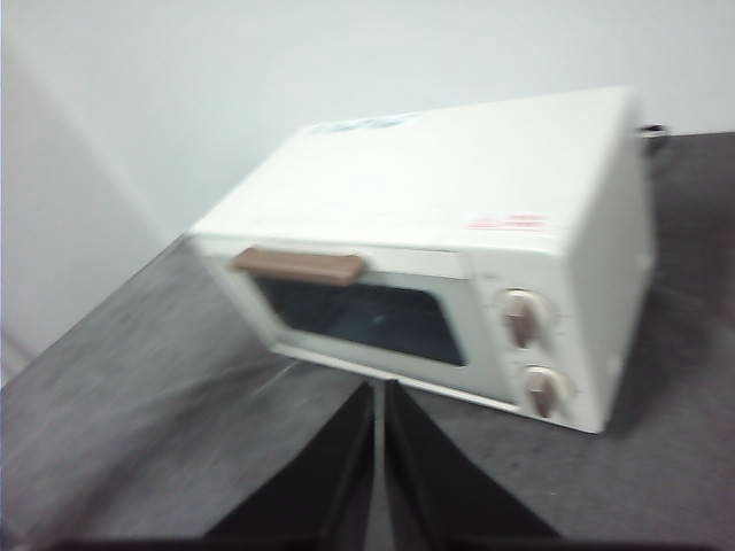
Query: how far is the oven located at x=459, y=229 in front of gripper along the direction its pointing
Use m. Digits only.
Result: 0.22
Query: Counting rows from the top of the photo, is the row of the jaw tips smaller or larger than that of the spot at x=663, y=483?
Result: Smaller.
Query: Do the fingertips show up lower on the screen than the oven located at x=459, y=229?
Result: Yep.
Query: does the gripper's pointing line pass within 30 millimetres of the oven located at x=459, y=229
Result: Nope.
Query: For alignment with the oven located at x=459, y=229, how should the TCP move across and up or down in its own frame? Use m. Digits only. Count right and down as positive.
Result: 0.05, 0.02
